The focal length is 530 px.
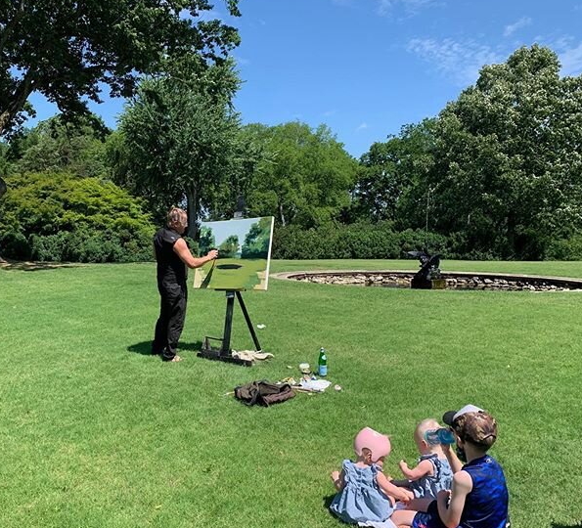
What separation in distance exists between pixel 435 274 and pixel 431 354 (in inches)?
392

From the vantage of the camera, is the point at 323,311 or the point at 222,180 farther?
the point at 222,180

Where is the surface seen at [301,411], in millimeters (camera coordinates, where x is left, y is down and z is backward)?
(-102, 1396, -4980)

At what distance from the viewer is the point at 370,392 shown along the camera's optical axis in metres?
5.51

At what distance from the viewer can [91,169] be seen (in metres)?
47.3

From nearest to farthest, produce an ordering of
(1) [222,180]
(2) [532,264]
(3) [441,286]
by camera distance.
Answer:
(3) [441,286] < (2) [532,264] < (1) [222,180]

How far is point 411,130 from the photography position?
197 feet

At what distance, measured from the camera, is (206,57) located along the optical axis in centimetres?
2051

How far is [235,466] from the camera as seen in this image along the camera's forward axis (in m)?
3.85

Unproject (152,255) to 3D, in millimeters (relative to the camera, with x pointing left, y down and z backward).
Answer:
(6532, -389, -24758)

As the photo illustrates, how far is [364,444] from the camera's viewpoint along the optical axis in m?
3.23

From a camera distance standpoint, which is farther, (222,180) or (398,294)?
(222,180)

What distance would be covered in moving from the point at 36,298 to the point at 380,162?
5376 cm

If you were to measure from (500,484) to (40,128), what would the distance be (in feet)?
172

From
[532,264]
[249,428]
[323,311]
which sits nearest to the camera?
[249,428]

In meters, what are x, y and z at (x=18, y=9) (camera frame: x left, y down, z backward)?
(8.79, -8.20, -17.03)

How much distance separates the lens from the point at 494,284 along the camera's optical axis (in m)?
18.3

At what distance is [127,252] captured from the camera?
2393 centimetres

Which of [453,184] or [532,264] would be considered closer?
[532,264]

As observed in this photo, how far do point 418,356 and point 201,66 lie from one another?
1677 centimetres

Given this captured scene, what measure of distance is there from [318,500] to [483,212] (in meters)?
37.5

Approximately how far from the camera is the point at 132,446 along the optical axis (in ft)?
13.7

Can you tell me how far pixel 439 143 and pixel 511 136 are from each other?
6010mm
